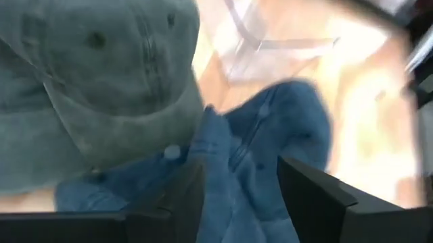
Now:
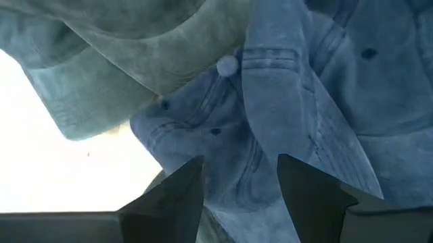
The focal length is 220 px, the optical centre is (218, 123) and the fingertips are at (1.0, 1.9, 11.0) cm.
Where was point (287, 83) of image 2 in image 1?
[220, 164]
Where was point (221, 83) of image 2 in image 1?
[165, 164]
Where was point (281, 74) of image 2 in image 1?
[217, 158]
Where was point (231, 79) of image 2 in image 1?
[171, 164]
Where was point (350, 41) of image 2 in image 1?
[250, 156]
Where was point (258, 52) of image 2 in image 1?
[204, 143]
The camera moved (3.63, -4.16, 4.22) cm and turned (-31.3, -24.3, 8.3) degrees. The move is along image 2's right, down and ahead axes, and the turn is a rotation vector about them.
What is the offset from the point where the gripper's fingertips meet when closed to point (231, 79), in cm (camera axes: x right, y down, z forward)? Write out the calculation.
Same point in image 1: (171, 164)
Lens distortion: small
Corrected for the turn = (171, 164) rotated by (31.3, 24.3, -8.3) degrees = (265, 38)
Disparity in y = 38 - 79 = -41 px
Pixels from centre = 38 - 123 = -85 px
Depth = (focal length × move down - pixels from centre × move ahead) / disparity = (220 × (-4.16) - (-85) × 4.22) / (-41) = (-915.2 - (-358.7)) / (-41) = -556.5 / (-41) = 13.6 cm
Right of the camera = (x - centre x) × depth / focal length = (231 - 218) × 13.6 / 220 = 0.8 cm
Down from the camera = (y - centre y) × depth / focal length = (79 - 123) × 13.6 / 220 = -2.7 cm
Offset = (right, down, depth) - fingertips = (0.8, -2.7, 13.6) - (1.0, 1.9, 11.0) = (-0.2, -4.6, 2.6) cm
Between the fingers? no
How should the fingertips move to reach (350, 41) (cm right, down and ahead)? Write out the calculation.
Same point in image 1: (250, 156)
Lens distortion: small
Corrected for the turn = (250, 156) rotated by (31.3, 24.3, -8.3) degrees = (365, 8)
Disparity in y = 8 - 41 = -33 px
Pixels from centre = 8 - 123 = -115 px
Depth = (focal length × move down - pixels from centre × move ahead) / disparity = (220 × (-4.16) - (-115) × 4.22) / (-33) = (-915.2 - (-485.3)) / (-33) = -429.9 / (-33) = 13.0 cm
Right of the camera = (x - centre x) × depth / focal length = (350 - 218) × 13.0 / 220 = 7.8 cm
Down from the camera = (y - centre y) × depth / focal length = (41 - 123) × 13.0 / 220 = -4.8 cm
Offset = (right, down, depth) - fingertips = (7.8, -4.8, 13.0) - (1.0, 1.9, 11.0) = (6.8, -6.7, 2.0) cm
Between the fingers? no
